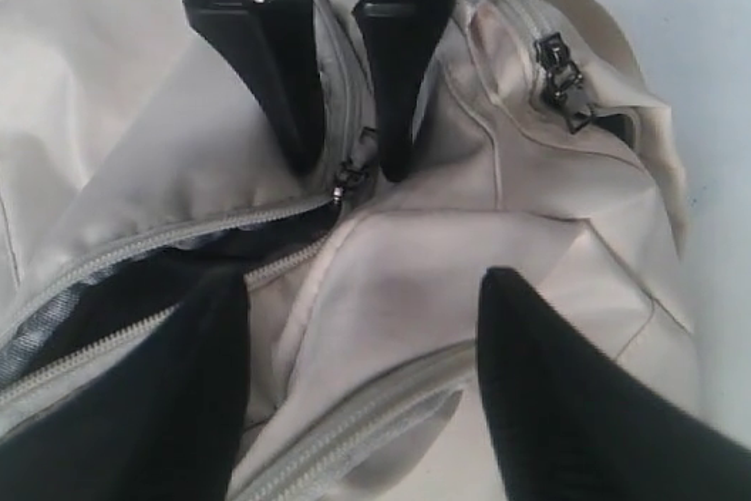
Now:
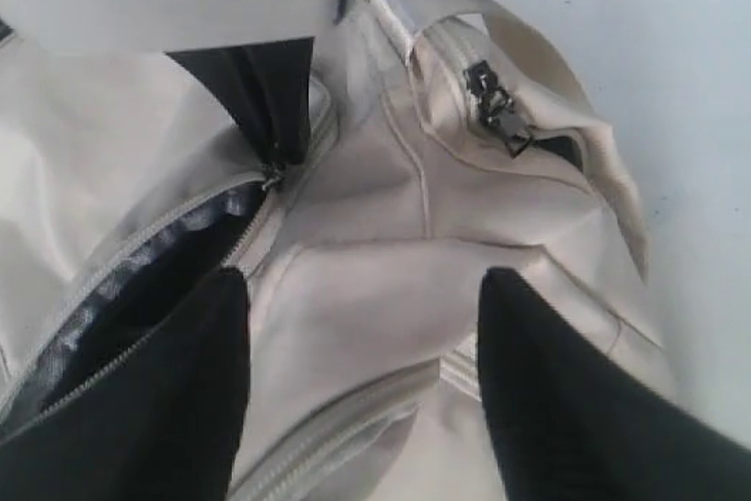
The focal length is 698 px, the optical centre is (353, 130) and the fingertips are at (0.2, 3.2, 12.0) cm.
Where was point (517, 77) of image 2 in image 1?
[587, 53]
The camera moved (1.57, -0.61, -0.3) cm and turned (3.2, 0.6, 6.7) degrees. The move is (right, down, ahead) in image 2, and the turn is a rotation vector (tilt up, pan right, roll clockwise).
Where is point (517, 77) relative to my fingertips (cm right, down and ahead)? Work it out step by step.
Match in image 1: (587, 53)
Lens distortion: small
Without the rotation = (587, 53) rotated by (-3.2, -0.6, -6.7) degrees = (569, 66)
Shift in x = 569 - 517 = 52 px
Pixels from centre = 569 - 353 = 216 px
Depth = (focal length * move right - pixels from centre * move ahead) / shift = (698 * 1.57 - 216 * (-0.3)) / 52 = (1095.86 - (-64.8)) / 52 = 1160.66 / 52 = 22.3 cm
Right of the camera = (x - centre x) * depth / focal length = (517 - 353) * 22.3 / 698 = 5.2 cm
Down from the camera = (y - centre y) * depth / focal length = (77 - 130) * 22.3 / 698 = -1.7 cm
From the fingertips = (right, down, depth) - fingertips = (5.2, -1.7, 22.3) - (0.2, 3.2, 12.0) = (5.0, -4.9, 10.3) cm
Between the fingers? no
